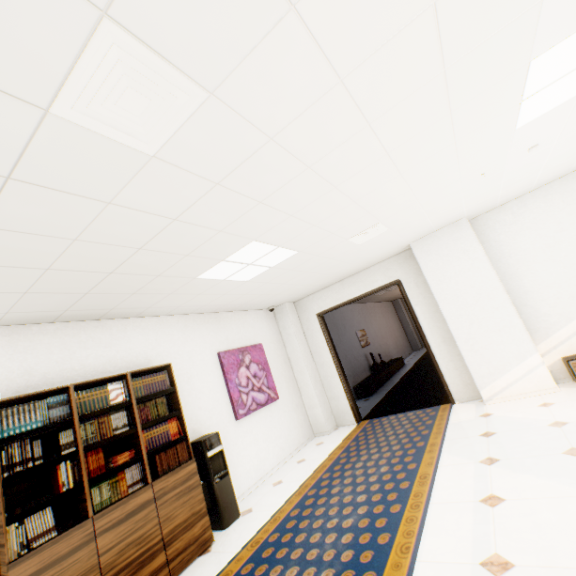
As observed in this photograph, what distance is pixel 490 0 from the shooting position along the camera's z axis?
4.87 ft

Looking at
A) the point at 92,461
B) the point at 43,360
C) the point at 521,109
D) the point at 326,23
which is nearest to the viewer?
the point at 326,23

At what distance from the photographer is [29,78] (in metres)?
1.14

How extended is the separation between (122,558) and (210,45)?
410cm

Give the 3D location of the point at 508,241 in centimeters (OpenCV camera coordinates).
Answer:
(380, -81, 521)

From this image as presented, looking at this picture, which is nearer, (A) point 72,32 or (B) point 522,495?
(A) point 72,32

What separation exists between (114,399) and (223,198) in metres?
2.68

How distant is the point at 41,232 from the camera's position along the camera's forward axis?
198cm

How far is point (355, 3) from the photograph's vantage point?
128 centimetres

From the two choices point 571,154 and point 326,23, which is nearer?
point 326,23

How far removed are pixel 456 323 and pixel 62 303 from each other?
5.70 metres

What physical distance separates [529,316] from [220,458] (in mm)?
5388

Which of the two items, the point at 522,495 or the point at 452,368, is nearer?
the point at 522,495

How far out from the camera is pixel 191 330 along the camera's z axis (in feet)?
16.7

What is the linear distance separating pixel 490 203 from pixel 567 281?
5.59 feet

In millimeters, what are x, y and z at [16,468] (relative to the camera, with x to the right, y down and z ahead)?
(-2348, 1559, 2586)

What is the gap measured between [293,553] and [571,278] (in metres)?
5.50

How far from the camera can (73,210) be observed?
1881mm

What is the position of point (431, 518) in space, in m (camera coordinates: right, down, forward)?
(1.28, 2.05, 2.71)

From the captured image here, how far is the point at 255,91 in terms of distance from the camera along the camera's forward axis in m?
1.52

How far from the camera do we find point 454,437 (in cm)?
420

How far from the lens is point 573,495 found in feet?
7.91

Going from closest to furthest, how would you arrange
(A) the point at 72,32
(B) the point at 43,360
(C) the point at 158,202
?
(A) the point at 72,32 < (C) the point at 158,202 < (B) the point at 43,360
